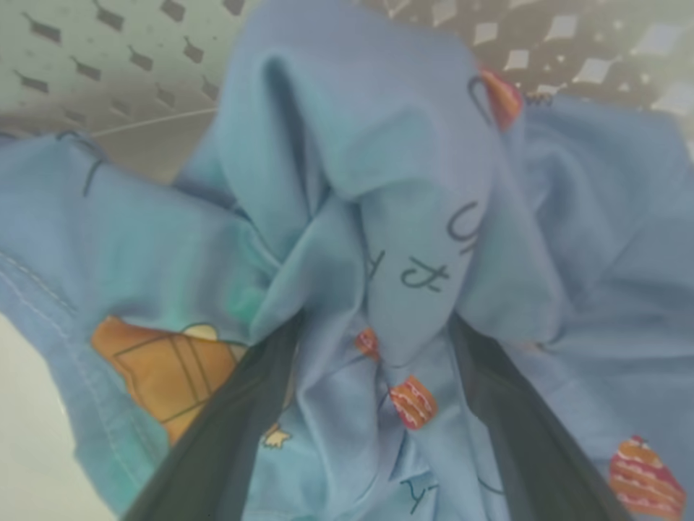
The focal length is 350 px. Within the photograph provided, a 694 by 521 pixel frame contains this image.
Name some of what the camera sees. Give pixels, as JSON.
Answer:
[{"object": "clothes", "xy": [356, 145]}]

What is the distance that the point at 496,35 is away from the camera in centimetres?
16.4

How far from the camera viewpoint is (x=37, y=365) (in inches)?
5.56

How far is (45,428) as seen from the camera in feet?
0.48

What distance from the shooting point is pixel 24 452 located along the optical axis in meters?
0.15

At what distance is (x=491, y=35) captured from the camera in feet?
0.54

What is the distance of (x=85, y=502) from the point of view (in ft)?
0.50
